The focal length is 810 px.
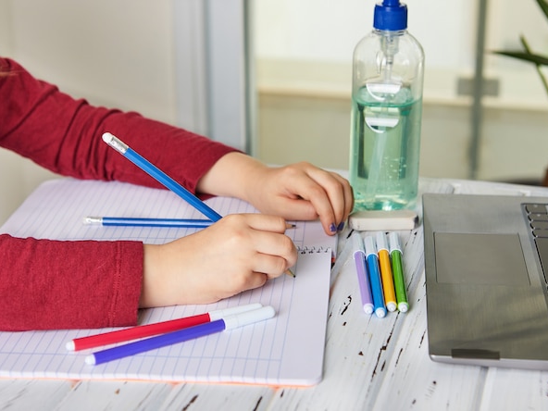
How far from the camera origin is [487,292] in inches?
28.2

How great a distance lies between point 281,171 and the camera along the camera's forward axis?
89 cm

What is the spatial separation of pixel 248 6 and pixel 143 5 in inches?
9.9

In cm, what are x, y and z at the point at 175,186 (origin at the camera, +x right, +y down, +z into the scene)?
(-10, -2, 79)

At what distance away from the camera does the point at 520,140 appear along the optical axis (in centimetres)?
185

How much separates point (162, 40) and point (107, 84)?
0.17 m

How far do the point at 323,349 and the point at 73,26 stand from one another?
3.52 feet

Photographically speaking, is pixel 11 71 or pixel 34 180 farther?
pixel 34 180

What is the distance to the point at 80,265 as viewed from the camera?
715 millimetres

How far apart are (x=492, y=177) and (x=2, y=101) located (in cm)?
124

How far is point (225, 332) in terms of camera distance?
2.22 ft

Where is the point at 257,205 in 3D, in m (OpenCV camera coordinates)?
(-0.02, 0.00, 0.91)

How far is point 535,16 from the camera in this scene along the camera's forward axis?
1.71m

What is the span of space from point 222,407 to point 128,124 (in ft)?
1.67

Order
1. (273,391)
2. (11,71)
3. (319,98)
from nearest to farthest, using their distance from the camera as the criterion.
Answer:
(273,391) < (11,71) < (319,98)

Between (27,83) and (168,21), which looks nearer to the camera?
(27,83)

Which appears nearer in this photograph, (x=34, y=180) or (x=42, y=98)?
(x=42, y=98)

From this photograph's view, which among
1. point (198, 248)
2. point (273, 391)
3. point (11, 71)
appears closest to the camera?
point (273, 391)

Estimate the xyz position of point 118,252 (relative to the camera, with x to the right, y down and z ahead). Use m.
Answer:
(-0.14, 0.04, 0.72)

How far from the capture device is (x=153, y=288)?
0.71 metres

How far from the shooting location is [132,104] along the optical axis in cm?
173

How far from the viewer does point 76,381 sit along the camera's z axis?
627 millimetres

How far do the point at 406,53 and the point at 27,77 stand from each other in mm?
479
